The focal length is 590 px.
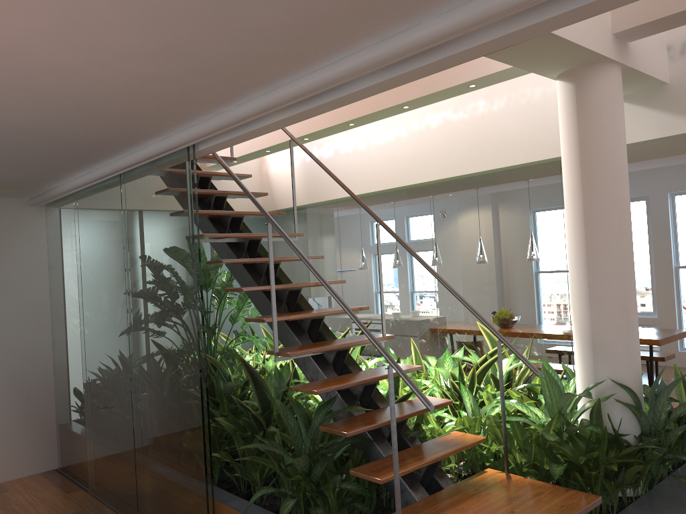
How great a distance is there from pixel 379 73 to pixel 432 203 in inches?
118

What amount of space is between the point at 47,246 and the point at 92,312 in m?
1.26

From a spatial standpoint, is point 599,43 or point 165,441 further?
point 165,441

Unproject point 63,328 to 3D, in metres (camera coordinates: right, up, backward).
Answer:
(-2.32, -0.59, -4.92)

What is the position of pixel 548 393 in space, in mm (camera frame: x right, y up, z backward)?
(1092, -728, -3158)

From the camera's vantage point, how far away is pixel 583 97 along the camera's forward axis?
122 inches

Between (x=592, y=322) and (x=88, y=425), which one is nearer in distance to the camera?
(x=592, y=322)

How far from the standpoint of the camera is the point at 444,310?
5.04m

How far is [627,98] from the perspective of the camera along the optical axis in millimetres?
3723

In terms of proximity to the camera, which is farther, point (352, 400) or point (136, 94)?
point (352, 400)

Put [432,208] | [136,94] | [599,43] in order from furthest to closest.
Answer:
1. [432,208]
2. [599,43]
3. [136,94]

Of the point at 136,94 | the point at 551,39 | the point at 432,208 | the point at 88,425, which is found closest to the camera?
the point at 136,94

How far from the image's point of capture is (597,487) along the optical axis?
2.68m

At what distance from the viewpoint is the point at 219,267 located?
5254 millimetres

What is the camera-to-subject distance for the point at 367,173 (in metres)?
5.46

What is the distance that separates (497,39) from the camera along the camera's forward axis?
72.0 inches

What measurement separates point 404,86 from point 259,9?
8.28 feet

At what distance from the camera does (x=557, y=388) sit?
3.11 m

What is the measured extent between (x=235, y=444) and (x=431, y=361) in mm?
1848

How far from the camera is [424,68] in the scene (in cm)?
206

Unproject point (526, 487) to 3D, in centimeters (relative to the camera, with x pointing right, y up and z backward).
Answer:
(85, -107, -274)

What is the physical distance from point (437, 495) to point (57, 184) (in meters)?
3.53

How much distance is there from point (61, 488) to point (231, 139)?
11.0 feet
